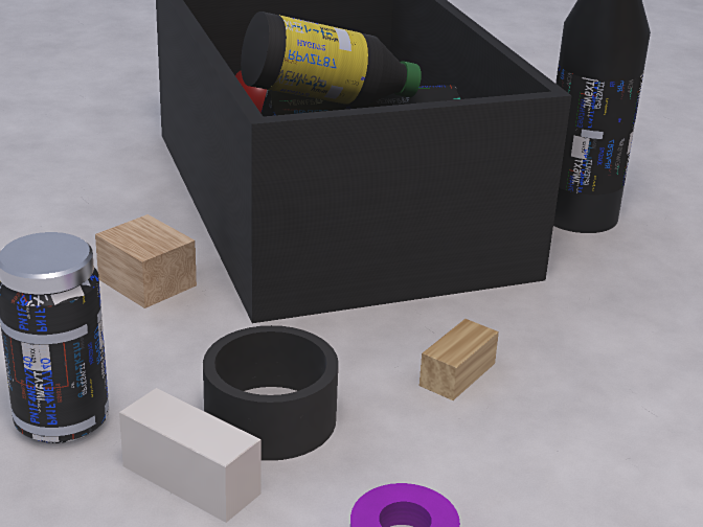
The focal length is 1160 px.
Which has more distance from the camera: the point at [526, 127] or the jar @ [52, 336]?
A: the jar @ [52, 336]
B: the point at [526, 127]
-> B
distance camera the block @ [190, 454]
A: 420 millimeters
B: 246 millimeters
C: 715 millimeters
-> C
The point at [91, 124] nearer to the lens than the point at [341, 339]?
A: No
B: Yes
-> A
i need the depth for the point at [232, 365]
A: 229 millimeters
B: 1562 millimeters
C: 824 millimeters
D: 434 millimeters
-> C
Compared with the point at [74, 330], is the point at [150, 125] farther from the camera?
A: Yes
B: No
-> A
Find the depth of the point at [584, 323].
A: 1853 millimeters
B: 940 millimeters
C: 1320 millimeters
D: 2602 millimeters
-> B
